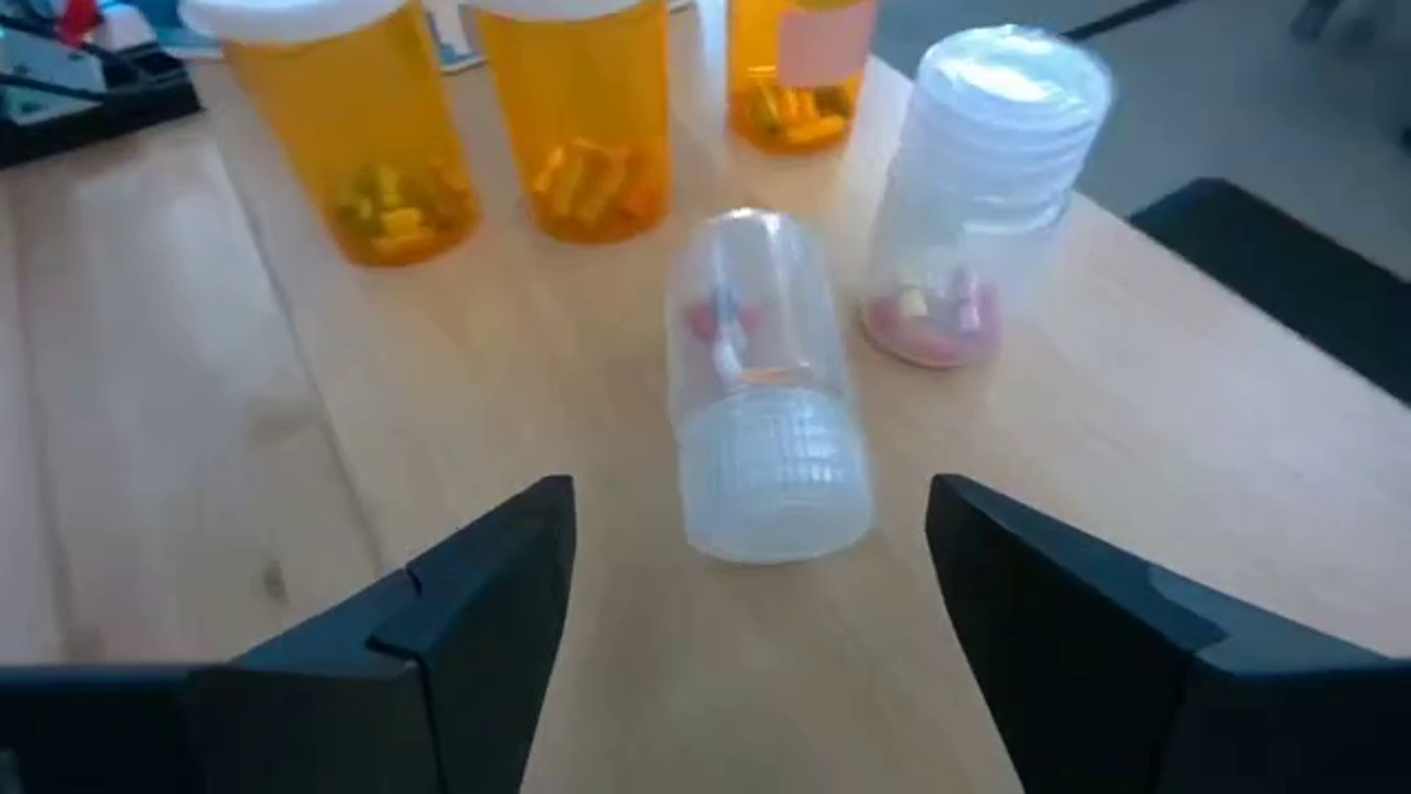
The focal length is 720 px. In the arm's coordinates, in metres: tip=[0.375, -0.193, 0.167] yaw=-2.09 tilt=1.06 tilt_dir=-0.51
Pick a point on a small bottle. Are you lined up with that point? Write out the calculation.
Small bottle: pixel (801, 40)
Spot straight below the gripper: (764, 601)
Gap right in the image: about 0.016 m
Gap up in the image: about 0.138 m
Image right, in the arm's axes = (cos(yaw), sin(yaw)) = (cos(-2.09), sin(-2.09)) = (-0.496, -0.868)
Image up, in the arm's axes = (-sin(yaw), cos(yaw)) = (0.868, -0.496)
Move = gap right * image right + gap up * image up = 0.016 * (-0.496, -0.868) + 0.138 * (0.868, -0.496) = (0.112, -0.082) m
New position = tip + move = (0.375, -0.193) + (0.112, -0.082) = (0.487, -0.275) m
Distance to move = sqrt(0.112^2 + (-0.082)^2) = 0.139 m
Lined up (within 0.02 m)? 0.139 >= 0.02, so no
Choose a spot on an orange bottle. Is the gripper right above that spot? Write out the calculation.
Orange bottle: pixel (576, 51)
Spot straight below the gripper: (764, 601)
Gap right in the image: about -0.036 m
Gap up in the image: about 0.092 m
Image right, in the arm's axes = (cos(yaw), sin(yaw)) = (cos(-2.09), sin(-2.09)) = (-0.496, -0.868)
Image up, in the arm's axes = (-sin(yaw), cos(yaw)) = (0.868, -0.496)
Move = gap right * image right + gap up * image up = -0.036 * (-0.496, -0.868) + 0.092 * (0.868, -0.496) = (0.098, -0.014) m
New position = tip + move = (0.375, -0.193) + (0.098, -0.014) = (0.473, -0.207) m
Distance to move = sqrt(0.098^2 + (-0.014)^2) = 0.099 m
Lined up (within 0.02 m)? 0.099 >= 0.02, so no
